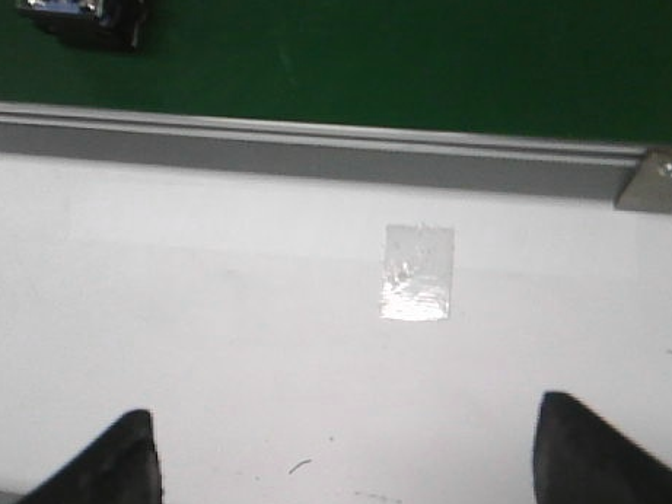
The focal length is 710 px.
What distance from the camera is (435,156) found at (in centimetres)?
30.5

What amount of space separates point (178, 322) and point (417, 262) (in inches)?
4.37

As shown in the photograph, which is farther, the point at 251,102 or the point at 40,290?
the point at 40,290

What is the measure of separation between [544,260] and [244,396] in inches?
5.59

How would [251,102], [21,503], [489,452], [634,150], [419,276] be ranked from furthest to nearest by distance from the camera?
1. [419,276]
2. [489,452]
3. [251,102]
4. [634,150]
5. [21,503]

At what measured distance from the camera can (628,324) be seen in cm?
29.0

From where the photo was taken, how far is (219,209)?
33.1 cm

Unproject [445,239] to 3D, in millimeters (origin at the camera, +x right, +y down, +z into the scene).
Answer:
(48, -5, 310)

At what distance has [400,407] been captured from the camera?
0.979 feet

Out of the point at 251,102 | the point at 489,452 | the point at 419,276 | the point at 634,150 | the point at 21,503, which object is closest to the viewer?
the point at 21,503

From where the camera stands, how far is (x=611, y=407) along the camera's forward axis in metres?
0.284

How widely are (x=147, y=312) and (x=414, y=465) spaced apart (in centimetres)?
13.7

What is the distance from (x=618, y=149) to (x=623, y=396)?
0.344ft

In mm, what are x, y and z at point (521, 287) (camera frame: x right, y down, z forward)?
(78, 15, 300)

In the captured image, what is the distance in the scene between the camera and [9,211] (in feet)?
1.142

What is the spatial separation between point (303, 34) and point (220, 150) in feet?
0.289

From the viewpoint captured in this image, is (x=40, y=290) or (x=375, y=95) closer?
(x=375, y=95)

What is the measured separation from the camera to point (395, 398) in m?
0.300

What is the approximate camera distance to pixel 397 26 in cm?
26.0

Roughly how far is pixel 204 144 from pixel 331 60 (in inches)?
3.86

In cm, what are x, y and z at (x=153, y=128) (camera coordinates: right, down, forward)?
(-7.1, -4.8, 28.0)

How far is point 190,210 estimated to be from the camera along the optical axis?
33.3 centimetres

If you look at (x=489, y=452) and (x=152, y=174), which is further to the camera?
(x=152, y=174)
